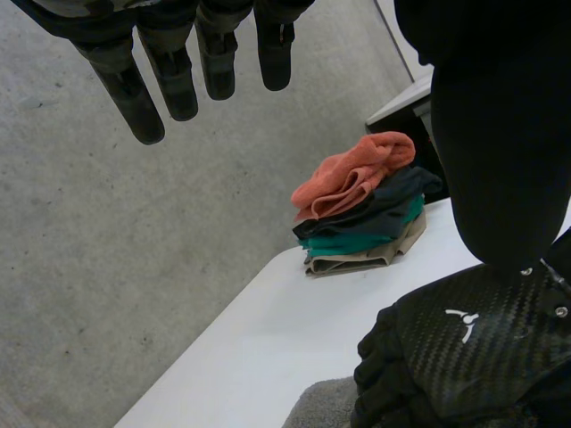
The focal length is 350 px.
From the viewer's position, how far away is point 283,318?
0.621 meters

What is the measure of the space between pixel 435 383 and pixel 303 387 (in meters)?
0.283

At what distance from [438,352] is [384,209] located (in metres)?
0.399

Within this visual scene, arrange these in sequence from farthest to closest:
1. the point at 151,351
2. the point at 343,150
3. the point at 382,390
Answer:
1. the point at 343,150
2. the point at 151,351
3. the point at 382,390

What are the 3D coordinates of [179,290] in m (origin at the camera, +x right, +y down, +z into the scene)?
(-0.235, 0.162, 0.771)

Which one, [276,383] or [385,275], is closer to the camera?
[276,383]

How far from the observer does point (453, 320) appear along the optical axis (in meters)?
0.188

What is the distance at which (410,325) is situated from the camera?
0.666ft

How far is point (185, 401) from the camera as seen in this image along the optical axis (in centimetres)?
54.6

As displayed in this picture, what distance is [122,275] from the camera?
27.21 inches

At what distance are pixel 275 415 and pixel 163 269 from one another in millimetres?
449

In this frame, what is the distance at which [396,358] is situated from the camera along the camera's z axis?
0.685 ft

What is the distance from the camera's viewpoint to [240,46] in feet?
3.843

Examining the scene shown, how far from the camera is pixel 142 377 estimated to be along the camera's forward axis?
0.665 meters

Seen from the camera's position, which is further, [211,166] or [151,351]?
[211,166]

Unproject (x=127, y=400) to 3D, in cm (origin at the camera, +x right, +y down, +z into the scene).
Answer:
(-29.1, 33.6, 63.5)

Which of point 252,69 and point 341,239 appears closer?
point 341,239

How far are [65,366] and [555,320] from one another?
0.681 meters

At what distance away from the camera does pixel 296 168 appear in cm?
120.9

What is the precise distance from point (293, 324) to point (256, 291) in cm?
26.8

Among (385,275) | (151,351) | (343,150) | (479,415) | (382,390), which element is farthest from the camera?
(343,150)

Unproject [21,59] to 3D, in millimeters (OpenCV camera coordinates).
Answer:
(-507, -303, 666)

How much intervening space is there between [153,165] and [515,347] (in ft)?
2.592
